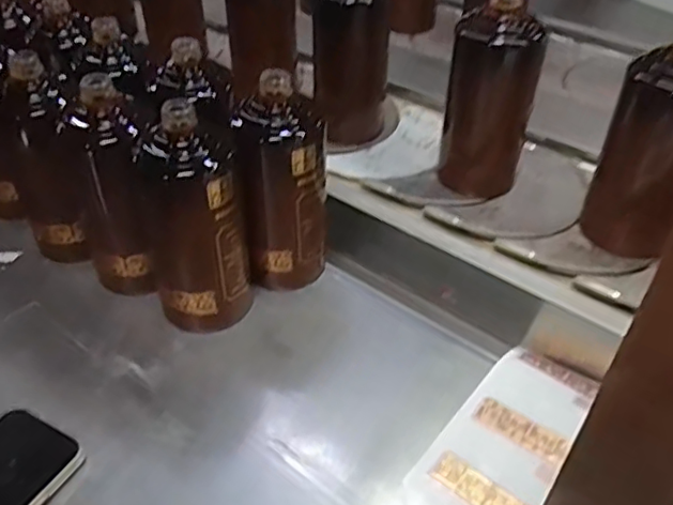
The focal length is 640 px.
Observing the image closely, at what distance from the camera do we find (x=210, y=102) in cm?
55.4

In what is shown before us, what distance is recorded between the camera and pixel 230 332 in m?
0.543

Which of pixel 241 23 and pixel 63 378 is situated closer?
pixel 63 378

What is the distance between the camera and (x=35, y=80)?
51.6 centimetres

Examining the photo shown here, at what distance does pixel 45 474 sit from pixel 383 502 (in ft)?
0.742

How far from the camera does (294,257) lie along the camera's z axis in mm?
558

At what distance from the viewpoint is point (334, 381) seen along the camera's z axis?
504mm

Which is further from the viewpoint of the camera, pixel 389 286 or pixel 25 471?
pixel 389 286

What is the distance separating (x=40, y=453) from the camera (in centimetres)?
42.2

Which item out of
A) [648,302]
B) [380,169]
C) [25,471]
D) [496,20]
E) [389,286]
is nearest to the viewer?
[648,302]

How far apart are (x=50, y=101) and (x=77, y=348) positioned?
0.209 meters

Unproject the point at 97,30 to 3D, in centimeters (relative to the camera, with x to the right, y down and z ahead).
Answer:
(-21.4, -20.0, 55.9)

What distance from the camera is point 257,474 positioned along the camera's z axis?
17.41 inches

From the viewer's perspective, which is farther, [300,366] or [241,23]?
[241,23]

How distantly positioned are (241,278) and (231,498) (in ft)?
0.574

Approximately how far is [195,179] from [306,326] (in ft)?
0.549

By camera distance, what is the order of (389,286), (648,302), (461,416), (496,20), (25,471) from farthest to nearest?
(389,286), (496,20), (461,416), (25,471), (648,302)

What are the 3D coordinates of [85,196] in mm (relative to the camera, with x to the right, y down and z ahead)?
(-222, -49, 550)

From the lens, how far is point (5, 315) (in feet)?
1.814

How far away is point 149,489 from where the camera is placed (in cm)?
43.2

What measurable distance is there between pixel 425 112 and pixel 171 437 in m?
0.484

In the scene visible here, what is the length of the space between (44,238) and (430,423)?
1.282ft

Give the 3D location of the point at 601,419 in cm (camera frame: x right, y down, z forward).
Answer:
(9.9, 6.2, 24.3)
